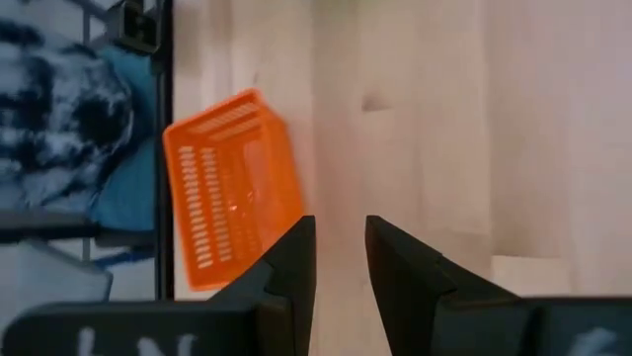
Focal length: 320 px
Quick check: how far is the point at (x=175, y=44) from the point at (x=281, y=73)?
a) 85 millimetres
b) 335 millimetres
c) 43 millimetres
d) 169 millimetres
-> d) 169 millimetres
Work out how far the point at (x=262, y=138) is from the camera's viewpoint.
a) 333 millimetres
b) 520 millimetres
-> a) 333 millimetres
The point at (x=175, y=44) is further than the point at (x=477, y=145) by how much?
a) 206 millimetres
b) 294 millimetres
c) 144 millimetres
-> c) 144 millimetres
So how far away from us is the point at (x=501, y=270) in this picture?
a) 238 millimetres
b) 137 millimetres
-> a) 238 millimetres
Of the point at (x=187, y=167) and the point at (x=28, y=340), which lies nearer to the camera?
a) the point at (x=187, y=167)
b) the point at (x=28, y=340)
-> b) the point at (x=28, y=340)
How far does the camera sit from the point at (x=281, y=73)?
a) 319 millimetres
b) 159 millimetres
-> a) 319 millimetres
